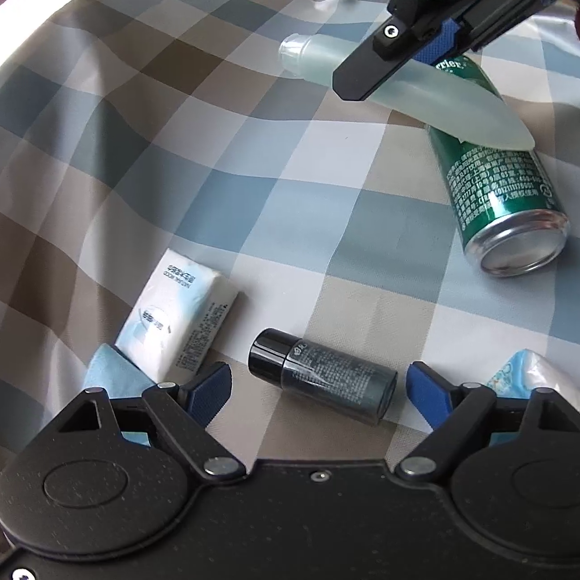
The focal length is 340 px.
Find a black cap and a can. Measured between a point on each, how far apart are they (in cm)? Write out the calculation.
Black cap: at (272, 346), depth ≈ 15.8 cm
Can: at (513, 224), depth ≈ 11.7 cm
Gap across the image ≈ 11.4 cm
Depth gap = 15.8 - 11.7 = 4.1 cm
Straight-line distance = sqrt(gap across the image^2 + depth gap^2) = sqrt(11.4^2 + 4.1^2) = 12.1 cm
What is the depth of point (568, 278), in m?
0.144
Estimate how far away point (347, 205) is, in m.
0.200
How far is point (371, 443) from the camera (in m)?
0.147
